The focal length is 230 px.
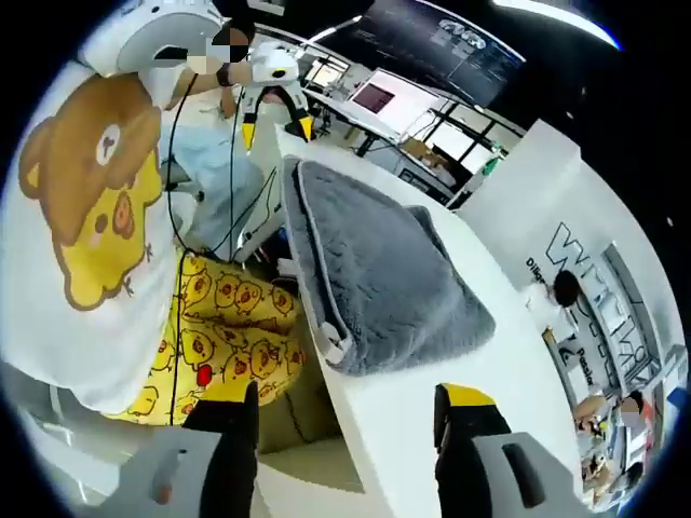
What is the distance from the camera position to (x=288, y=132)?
0.533 metres

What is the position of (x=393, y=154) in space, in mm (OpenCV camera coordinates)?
(519, -1396, 2279)

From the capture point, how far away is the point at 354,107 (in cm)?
75.0

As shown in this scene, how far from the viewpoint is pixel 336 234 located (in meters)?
0.280

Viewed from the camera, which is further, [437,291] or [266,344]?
[266,344]

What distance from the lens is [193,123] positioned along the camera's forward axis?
0.632m

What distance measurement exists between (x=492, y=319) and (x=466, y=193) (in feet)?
9.081

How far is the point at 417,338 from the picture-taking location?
0.761 ft

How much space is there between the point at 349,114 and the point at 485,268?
2.423ft

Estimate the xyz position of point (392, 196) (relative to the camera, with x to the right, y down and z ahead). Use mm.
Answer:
(126, -229, 608)

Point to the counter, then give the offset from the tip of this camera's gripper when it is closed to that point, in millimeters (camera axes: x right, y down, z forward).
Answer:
(427,421), offset (69, 91, 60)

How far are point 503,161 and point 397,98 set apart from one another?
8.745 ft

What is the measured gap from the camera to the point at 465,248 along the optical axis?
2.503 feet

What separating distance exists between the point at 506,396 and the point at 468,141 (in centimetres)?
458.0

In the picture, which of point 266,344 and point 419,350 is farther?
point 266,344

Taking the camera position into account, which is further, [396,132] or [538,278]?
[538,278]

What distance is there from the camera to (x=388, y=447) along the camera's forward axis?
15.0 cm

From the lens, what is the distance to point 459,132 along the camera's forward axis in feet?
11.281
